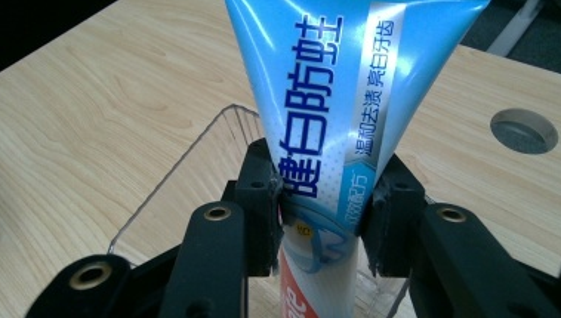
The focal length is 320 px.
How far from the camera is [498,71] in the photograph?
0.30 meters

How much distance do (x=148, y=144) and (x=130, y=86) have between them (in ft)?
0.31

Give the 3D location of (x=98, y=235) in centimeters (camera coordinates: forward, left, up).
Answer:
(26.4, 14.7, -6.2)

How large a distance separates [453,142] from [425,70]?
223 mm

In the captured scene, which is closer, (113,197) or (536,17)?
(113,197)

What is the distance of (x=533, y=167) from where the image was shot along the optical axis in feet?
0.79

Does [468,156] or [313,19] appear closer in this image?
[313,19]

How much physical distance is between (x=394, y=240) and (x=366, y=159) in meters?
0.02

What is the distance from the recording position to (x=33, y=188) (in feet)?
0.99

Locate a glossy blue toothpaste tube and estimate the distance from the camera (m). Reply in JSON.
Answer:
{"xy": [332, 99], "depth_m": 0.076}

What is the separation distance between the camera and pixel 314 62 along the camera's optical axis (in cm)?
7.4

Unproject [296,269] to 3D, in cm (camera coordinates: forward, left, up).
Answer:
(9.2, -0.5, -3.1)

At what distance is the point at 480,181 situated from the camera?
0.794 feet

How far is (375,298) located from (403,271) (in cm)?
14.5

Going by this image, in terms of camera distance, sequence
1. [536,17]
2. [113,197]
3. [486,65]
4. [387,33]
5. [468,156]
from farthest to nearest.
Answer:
[536,17]
[486,65]
[113,197]
[468,156]
[387,33]

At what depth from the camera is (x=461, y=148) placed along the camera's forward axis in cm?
26.1

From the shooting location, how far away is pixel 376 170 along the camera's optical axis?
8.0 cm

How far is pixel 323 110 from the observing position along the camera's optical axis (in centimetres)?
7.7
